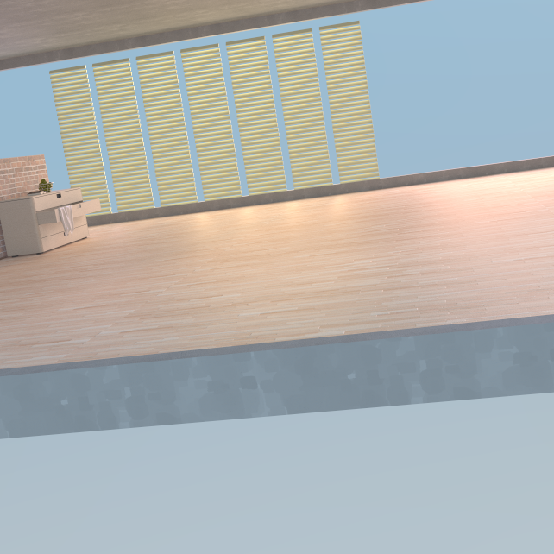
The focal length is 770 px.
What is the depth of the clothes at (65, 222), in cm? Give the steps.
Opposite edges: (63, 205), (71, 234)
True span ≈ 31.8 cm
Span in pixels = √((71 − 63)² + (234 − 205)²) = 30 px
Distance = focal length × true span / span in pixels = 770 × 31.8 / 30 = 816.2 cm
